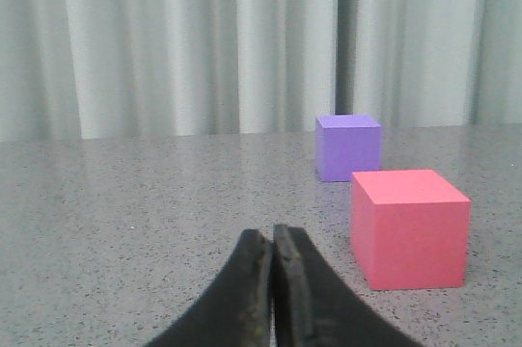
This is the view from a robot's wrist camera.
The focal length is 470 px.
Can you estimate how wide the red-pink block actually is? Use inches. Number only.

3.1

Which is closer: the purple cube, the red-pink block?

red-pink block

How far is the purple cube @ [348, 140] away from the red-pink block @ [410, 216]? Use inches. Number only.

8.2

